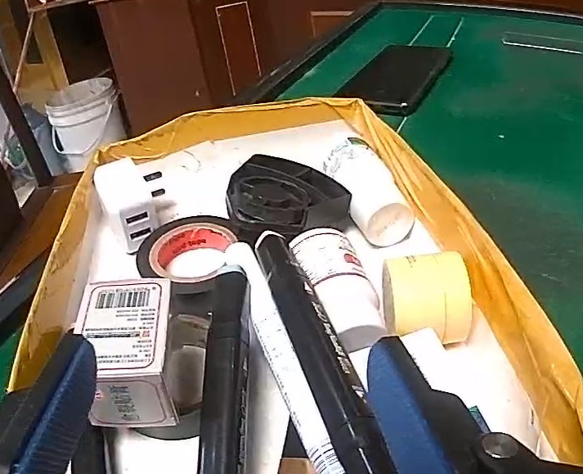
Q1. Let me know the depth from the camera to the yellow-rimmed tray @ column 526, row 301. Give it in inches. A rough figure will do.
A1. 7 in, roughly.

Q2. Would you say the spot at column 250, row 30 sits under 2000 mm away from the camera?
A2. yes

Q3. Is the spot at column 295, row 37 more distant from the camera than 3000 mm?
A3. no

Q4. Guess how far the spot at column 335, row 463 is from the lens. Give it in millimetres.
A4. The camera is 140 mm from the spot at column 335, row 463.

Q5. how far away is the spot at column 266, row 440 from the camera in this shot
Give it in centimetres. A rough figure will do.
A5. 18 cm from the camera.

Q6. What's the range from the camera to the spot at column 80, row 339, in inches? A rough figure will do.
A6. I'd estimate 4 in.

